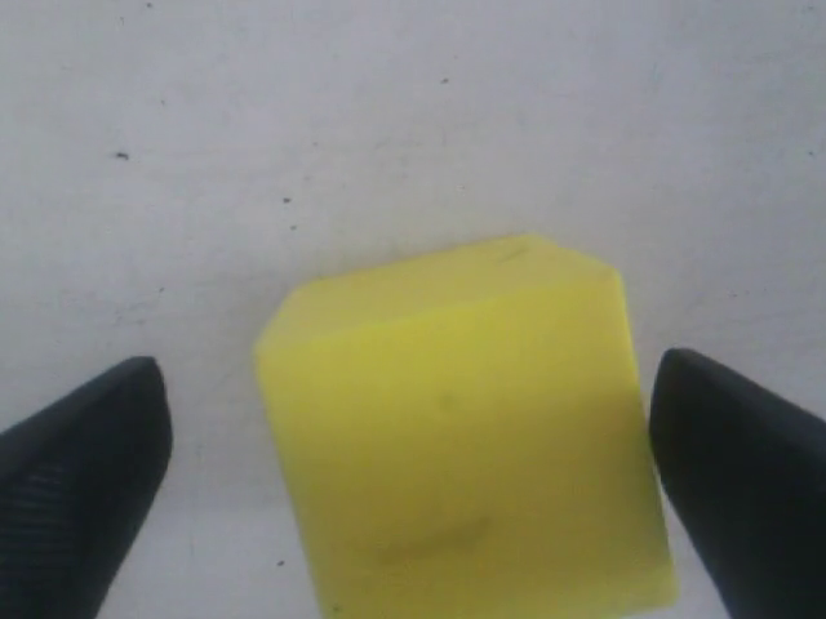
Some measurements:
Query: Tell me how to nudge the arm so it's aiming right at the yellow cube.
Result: 1 cm right, then 2 cm up
